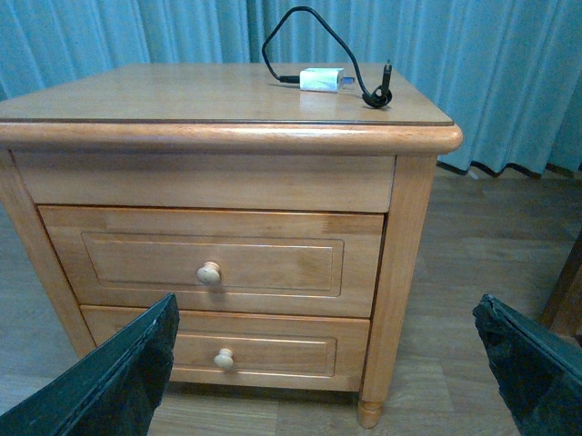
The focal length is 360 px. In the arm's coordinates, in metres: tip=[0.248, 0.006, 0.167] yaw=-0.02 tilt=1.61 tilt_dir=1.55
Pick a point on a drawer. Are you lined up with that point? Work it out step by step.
Drawer: pixel (279, 351)
Going straight down, the gripper lands: below the image
Offset right in the image: about -0.034 m
Offset up in the image: about 0.264 m
Image right, in the arm's axes = (cos(yaw), sin(yaw)) = (cos(-0.02), sin(-0.02)) = (1.000, -0.020)
Image up, in the arm's axes = (-sin(yaw), cos(yaw)) = (0.020, 1.000)
Move = offset right * image right + offset up * image up = -0.034 * (1.000, -0.020) + 0.264 * (0.020, 1.000) = (-0.029, 0.265) m
New position = tip + move = (0.248, 0.006) + (-0.029, 0.265) = (0.219, 0.271) m
Length of the move = sqrt((-0.029)^2 + 0.265^2) = 0.267 m
Lined up (within 0.02 m)? 0.267 >= 0.02, so no
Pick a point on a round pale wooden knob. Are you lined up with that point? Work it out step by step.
Round pale wooden knob: pixel (209, 274)
Going straight down, the gripper lands: below the image
Offset right in the image: about -0.103 m
Offset up in the image: about 0.240 m
Image right, in the arm's axes = (cos(yaw), sin(yaw)) = (cos(-0.02), sin(-0.02)) = (1.000, -0.020)
Image up, in the arm's axes = (-sin(yaw), cos(yaw)) = (0.020, 1.000)
Move = offset right * image right + offset up * image up = -0.103 * (1.000, -0.020) + 0.240 * (0.020, 1.000) = (-0.098, 0.242) m
New position = tip + move = (0.248, 0.006) + (-0.098, 0.242) = (0.150, 0.248) m
Length of the move = sqrt((-0.098)^2 + 0.242^2) = 0.261 m
Lined up (within 0.02 m)? 0.261 >= 0.02, so no
